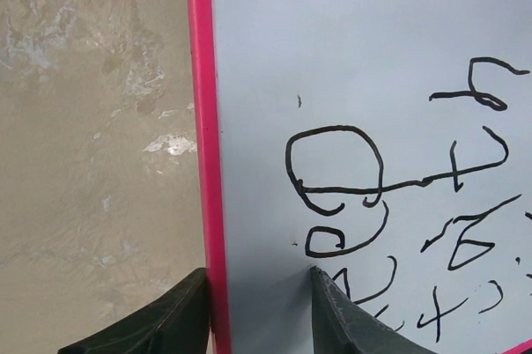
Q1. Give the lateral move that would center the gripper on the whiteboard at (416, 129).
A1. 7cm right

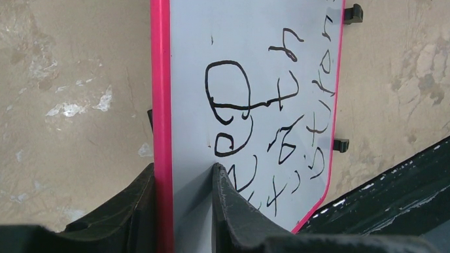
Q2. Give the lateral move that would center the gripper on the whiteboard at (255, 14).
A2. 4cm right

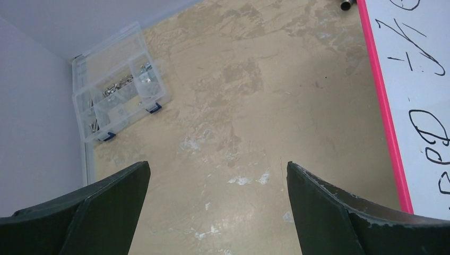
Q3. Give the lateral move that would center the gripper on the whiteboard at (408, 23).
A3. 21cm right

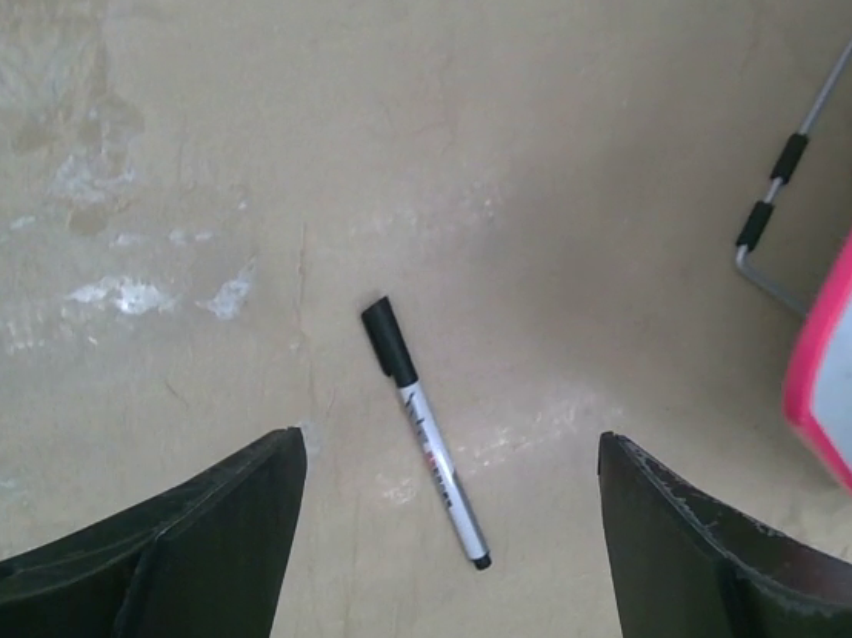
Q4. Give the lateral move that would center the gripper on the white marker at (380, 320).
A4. 4cm left

